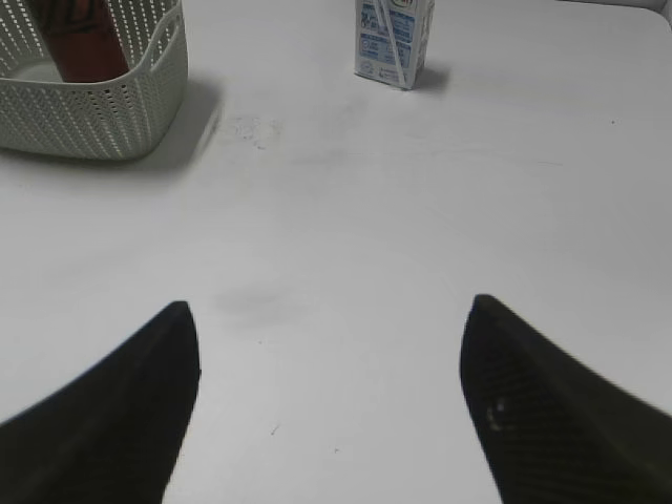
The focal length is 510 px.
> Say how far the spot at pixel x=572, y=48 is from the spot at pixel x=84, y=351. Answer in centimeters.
Approximately 53.1 cm
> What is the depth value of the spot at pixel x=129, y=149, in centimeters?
Approximately 42.0 cm
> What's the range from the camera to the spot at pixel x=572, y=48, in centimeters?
Approximately 54.2 cm
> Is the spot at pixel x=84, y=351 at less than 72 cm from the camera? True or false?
True
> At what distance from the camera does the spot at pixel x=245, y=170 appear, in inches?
Approximately 17.3 in
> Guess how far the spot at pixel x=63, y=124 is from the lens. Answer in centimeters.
Approximately 39.0 cm
